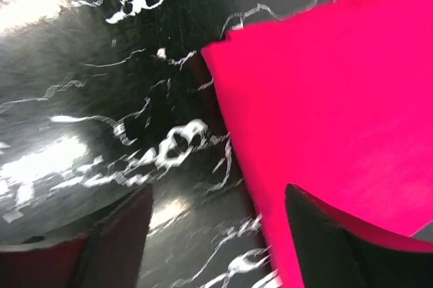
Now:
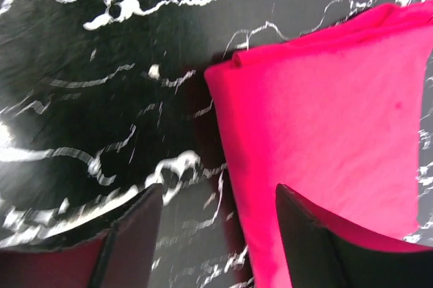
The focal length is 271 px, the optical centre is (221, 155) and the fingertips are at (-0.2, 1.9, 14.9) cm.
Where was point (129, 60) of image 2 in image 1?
[140, 45]
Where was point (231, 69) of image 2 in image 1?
[224, 46]
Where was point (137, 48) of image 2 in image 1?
[146, 35]
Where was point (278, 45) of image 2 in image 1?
[272, 22]
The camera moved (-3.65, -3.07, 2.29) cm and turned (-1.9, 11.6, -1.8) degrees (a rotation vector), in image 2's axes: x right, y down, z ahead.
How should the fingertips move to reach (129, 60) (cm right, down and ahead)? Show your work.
In image 1: (140, 45)
Lens distortion: small
Without the rotation = (140, 45) rotated by (1.9, -11.6, 1.8) degrees = (78, 21)
Shift in x = 78 − 129 = -51 px
Pixels from centre = 78 − 221 = -143 px
Depth = (focal length × move right − pixels from centre × move ahead) ÷ shift = (271 × (-3.65) − (-143) × 2.29) ÷ (-51) = (-989.15 − (-327.47)) ÷ (-51) = -661.68 ÷ (-51) = 13.0 cm
Right of the camera = (x − centre x) × depth ÷ focal length = (129 − 221) × 13.0 ÷ 271 = -4.4 cm
Down from the camera = (y − centre y) × depth ÷ focal length = (60 − 155) × 13.0 ÷ 271 = -4.6 cm
From the fingertips = (right, down, depth) − fingertips = (-4.4, -4.6, 13.0) − (-0.2, 1.9, 14.9) = (-4.2, -6.5, -1.9) cm
Between the fingers? no
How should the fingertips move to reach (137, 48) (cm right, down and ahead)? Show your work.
In image 1: (146, 35)
Lens distortion: small
Without the rotation = (146, 35) rotated by (1.9, -11.6, 1.8) degrees = (85, 10)
Shift in x = 85 − 137 = -52 px
Pixels from centre = 85 − 221 = -136 px
Depth = (focal length × move right − pixels from centre × move ahead) ÷ shift = (271 × (-3.65) − (-136) × 2.29) ÷ (-52) = (-989.15 − (-311.44)) ÷ (-52) = -677.71 ÷ (-52) = 13.0 cm
Right of the camera = (x − centre x) × depth ÷ focal length = (137 − 221) × 13.0 ÷ 271 = -4.0 cm
Down from the camera = (y − centre y) × depth ÷ focal length = (48 − 155) × 13.0 ÷ 271 = -5.1 cm
From the fingertips = (right, down, depth) − fingertips = (-4.0, -5.1, 13.0) − (-0.2, 1.9, 14.9) = (-3.8, -7.0, -1.9) cm
Between the fingers? no
